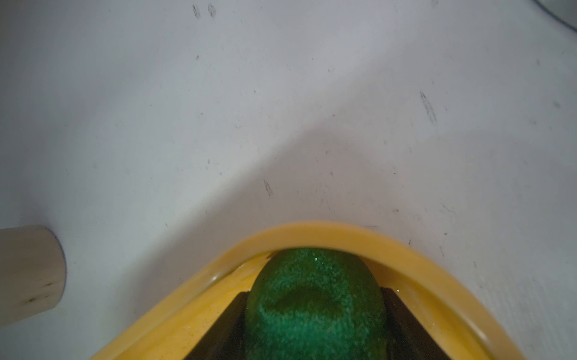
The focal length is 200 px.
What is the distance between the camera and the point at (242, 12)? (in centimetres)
13 centimeters
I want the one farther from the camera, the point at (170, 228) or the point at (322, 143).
the point at (170, 228)
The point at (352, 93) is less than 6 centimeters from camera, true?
no
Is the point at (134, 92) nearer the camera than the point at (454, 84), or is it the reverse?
the point at (454, 84)
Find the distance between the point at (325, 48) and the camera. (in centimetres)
12 centimeters
